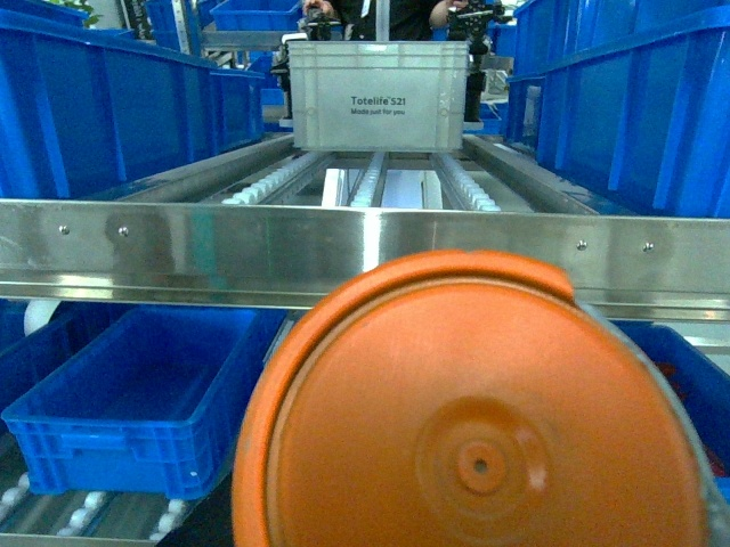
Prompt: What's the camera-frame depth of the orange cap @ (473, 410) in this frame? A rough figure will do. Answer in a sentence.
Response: The z-distance from the camera to the orange cap @ (473, 410) is 8 cm.

